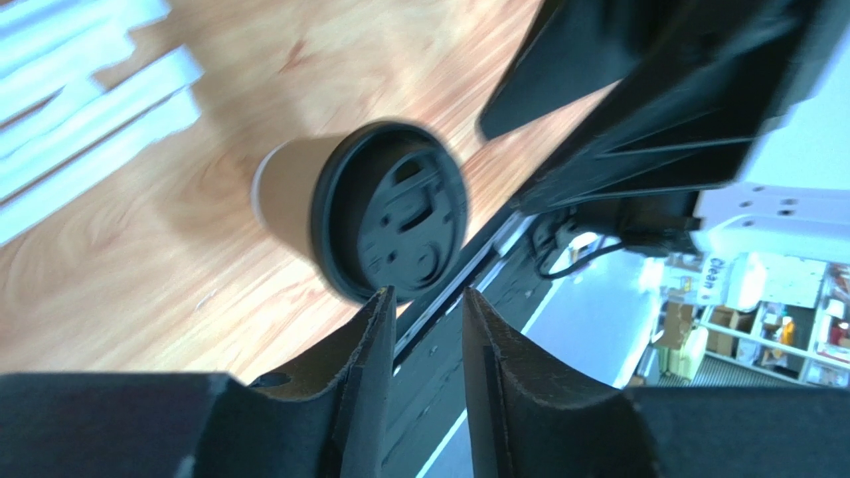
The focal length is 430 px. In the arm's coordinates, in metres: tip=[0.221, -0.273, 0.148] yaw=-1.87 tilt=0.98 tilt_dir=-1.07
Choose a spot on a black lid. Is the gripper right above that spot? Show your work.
Black lid: at (388, 228)
Going straight down, the gripper lands at: (351, 270)
Gap right in the image ≈ 0.015 m
Gap up in the image ≈ 0.017 m
Image right, in the arm's axes = (cos(yaw), sin(yaw)) = (cos(-1.87), sin(-1.87)) = (-0.295, -0.956)
Image up, in the arm's axes = (-sin(yaw), cos(yaw)) = (0.956, -0.295)
Move = gap right × image right + gap up × image up = 0.015 × (-0.295, -0.956) + 0.017 × (0.956, -0.295) = (0.012, -0.019) m
Goal = tip + move = (0.221, -0.273) + (0.012, -0.019) = (0.233, -0.292) m
Length of the move = √(0.012² + (-0.019)²) = 0.022 m
Lined up (within 0.02 m)? 0.022 ≥ 0.02, so no
